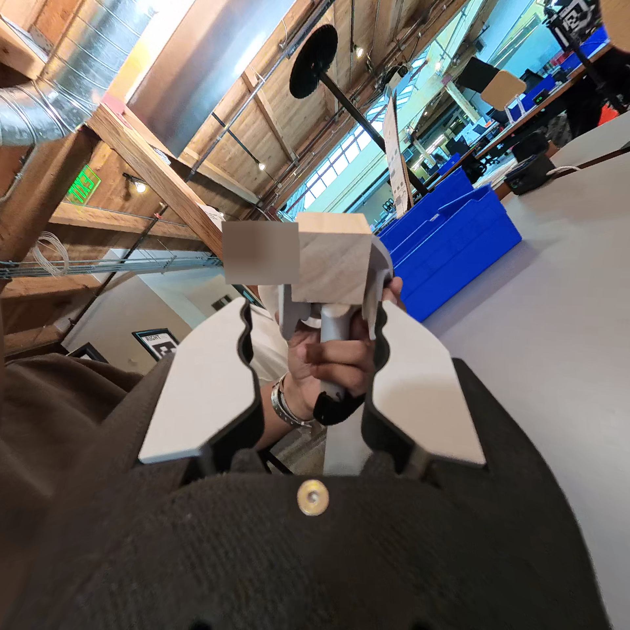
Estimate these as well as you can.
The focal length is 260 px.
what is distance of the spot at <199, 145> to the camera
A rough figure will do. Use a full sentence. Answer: The spot at <199, 145> lies at roughly 3.7 meters from the camera.
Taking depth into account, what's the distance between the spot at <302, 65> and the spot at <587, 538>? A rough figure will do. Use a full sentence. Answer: The spot at <587, 538> lies at a distance from the spot at <302, 65> of about 2.2 meters.
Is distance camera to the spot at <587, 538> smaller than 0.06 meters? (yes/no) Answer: No
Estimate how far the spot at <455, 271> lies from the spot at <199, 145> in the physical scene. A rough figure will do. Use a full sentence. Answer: A string stretched from the spot at <199, 145> to the spot at <455, 271> would measure 4.4 meters.
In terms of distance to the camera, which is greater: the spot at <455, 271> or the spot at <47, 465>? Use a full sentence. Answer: Seen from the camera, of the spot at <455, 271> and the spot at <47, 465> the further one is the spot at <455, 271>.
